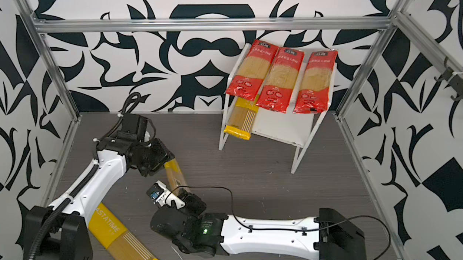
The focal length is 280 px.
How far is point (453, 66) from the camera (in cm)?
72.1
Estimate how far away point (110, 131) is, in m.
0.69
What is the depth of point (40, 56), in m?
1.03
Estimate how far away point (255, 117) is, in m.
1.00
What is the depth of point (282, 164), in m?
1.08
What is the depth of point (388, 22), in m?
0.95
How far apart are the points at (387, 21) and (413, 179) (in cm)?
53.4
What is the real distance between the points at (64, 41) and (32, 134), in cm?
35.4
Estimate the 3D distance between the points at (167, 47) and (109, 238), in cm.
69.7
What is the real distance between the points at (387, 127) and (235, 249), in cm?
79.9
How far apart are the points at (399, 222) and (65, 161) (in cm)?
123.2
